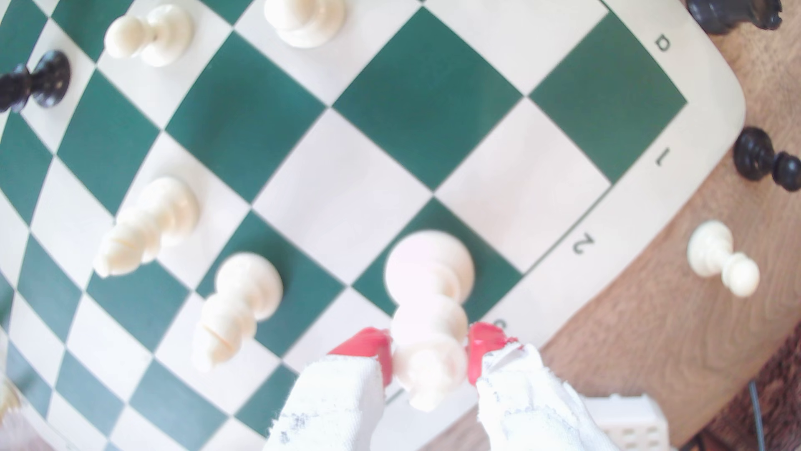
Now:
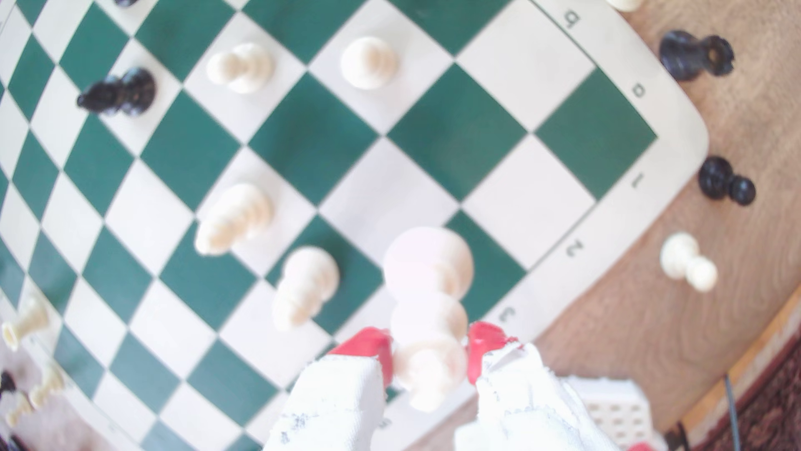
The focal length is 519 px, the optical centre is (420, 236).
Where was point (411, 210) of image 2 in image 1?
[369, 202]
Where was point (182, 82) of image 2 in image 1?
[95, 60]
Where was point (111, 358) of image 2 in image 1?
[55, 378]
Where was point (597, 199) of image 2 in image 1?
[613, 181]
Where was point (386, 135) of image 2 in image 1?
[332, 106]
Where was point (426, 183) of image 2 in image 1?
[389, 166]
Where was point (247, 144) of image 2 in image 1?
[164, 129]
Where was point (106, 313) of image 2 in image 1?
[44, 330]
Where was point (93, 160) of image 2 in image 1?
[15, 162]
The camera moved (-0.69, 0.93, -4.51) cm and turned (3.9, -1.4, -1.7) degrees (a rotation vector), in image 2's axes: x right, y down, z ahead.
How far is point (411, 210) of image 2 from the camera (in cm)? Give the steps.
In image 1: (369, 202)
Lens distortion: small
With the camera's turn undone = (369, 202) rotated by (-3.9, 1.4, 1.7) degrees = (382, 236)
Disparity in x = 382 − 411 = -29 px
Pixels from centre = 382 − 420 = -38 px
Depth = (focal length × move right − pixels from centre × move ahead) / disparity = (519 × (-0.69) − (-38) × (-4.51)) / (-29) = (-358.11 − 171.38) / (-29) = -529.49 / (-29) = 18.3 cm
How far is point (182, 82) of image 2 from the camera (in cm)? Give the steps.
In image 1: (95, 60)
Lens distortion: too large to triangulate
Depth by eye ≈ 17.6 cm
